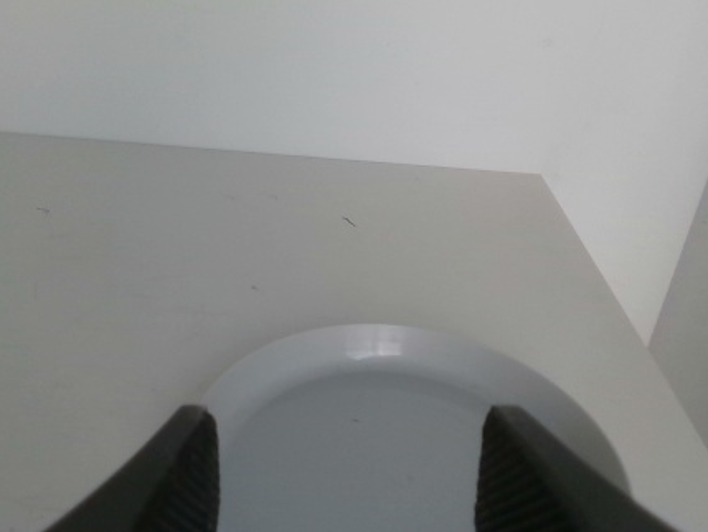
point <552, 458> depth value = 98 millimeters
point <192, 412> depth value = 110 millimeters
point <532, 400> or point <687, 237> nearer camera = Point <532, 400>
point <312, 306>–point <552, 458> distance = 354 millimeters
